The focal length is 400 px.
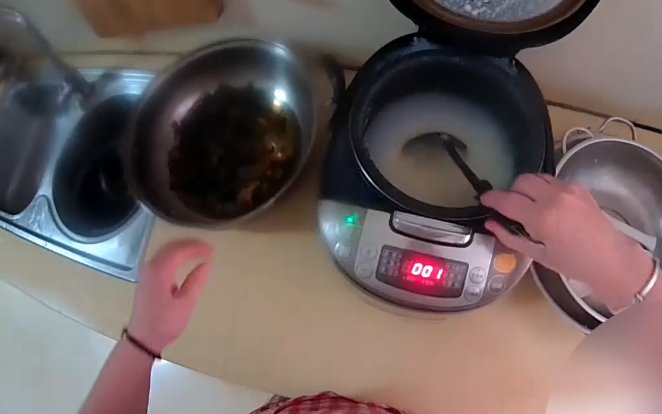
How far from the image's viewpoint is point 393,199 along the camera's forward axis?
0.413m

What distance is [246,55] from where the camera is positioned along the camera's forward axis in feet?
2.621

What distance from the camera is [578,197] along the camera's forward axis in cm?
28.0

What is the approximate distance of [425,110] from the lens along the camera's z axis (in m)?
0.514

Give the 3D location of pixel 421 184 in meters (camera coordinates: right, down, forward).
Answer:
(0.122, -0.030, 0.530)

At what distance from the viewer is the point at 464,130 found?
1.700 feet

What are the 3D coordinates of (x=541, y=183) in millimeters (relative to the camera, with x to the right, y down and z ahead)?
(176, -19, 304)

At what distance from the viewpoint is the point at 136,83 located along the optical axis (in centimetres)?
70.3

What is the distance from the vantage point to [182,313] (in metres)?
0.374

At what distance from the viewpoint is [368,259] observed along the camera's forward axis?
385 millimetres

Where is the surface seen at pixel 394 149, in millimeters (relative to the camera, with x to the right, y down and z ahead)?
(85, -78, 538)

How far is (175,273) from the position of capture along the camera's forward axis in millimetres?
384
